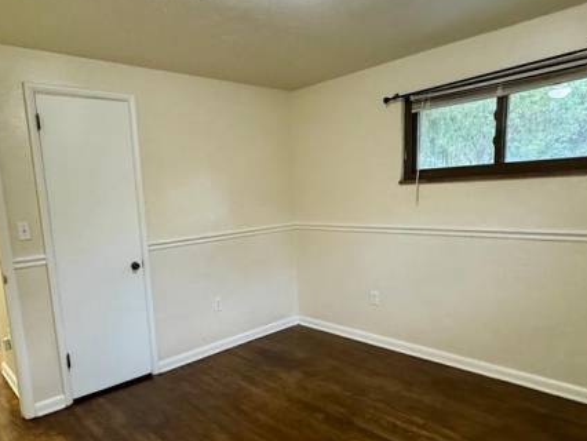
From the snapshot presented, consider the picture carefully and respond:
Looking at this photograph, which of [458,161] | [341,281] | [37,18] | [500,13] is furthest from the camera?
[341,281]

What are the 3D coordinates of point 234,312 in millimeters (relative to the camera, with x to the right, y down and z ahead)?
(-541, 832, 3601)

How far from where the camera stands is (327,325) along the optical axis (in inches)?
155

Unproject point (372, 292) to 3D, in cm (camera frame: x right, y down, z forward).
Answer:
(65, 63, 361)

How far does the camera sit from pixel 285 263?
4.09 metres

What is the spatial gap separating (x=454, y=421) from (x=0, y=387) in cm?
311

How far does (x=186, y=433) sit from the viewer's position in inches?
87.5

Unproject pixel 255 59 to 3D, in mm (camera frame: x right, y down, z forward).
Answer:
(-293, -1122, 3021)

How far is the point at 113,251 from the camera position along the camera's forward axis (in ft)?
9.00

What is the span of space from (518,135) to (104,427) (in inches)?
124

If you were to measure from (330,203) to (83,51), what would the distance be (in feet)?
7.56

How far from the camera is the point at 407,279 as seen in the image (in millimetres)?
3399

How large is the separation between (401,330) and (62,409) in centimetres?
261

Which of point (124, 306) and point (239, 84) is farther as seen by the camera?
point (239, 84)

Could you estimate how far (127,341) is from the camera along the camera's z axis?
282 centimetres

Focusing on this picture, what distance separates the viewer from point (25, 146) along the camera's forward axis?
2329mm

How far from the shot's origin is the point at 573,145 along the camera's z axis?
2.70 metres

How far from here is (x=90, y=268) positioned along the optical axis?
262 centimetres

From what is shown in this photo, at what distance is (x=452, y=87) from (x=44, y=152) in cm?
271

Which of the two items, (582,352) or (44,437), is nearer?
(44,437)

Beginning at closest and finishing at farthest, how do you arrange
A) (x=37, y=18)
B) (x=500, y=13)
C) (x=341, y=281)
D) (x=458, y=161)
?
(x=37, y=18) → (x=500, y=13) → (x=458, y=161) → (x=341, y=281)

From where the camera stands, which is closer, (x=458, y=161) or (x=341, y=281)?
(x=458, y=161)

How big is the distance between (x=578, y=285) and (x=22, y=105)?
347 centimetres
